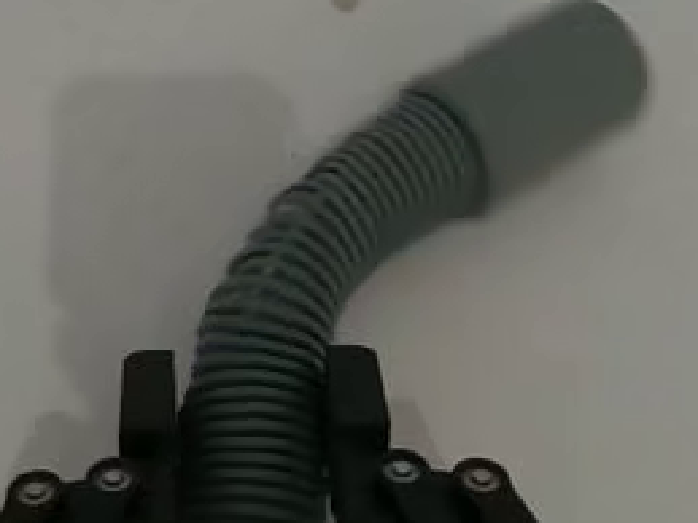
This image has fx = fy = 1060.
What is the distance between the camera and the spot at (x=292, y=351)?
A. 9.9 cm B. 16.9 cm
B
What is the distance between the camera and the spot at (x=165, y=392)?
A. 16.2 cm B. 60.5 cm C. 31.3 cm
A
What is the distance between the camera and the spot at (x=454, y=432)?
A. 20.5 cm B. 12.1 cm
A
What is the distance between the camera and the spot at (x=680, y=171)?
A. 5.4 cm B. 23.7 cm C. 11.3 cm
B
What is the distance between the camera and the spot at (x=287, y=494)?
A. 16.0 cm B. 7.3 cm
A
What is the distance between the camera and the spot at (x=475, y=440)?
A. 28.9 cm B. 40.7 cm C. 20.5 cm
C
